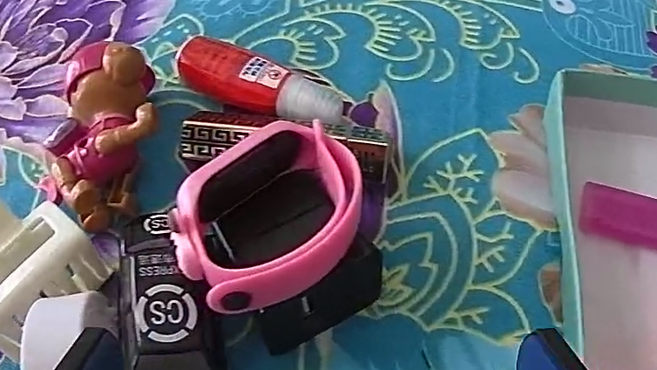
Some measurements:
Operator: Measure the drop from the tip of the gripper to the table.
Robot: 37 millimetres
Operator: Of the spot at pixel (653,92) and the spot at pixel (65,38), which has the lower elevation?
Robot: The spot at pixel (65,38)
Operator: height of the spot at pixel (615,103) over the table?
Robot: 16 millimetres
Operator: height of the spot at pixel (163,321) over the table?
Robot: 28 millimetres
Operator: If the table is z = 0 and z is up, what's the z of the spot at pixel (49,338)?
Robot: 41 millimetres
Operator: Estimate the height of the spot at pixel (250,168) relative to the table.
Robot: 32 millimetres
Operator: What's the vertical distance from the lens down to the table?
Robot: 164 millimetres
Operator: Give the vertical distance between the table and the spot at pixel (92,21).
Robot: 0 millimetres
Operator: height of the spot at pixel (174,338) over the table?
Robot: 28 millimetres
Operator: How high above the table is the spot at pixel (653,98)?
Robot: 21 millimetres
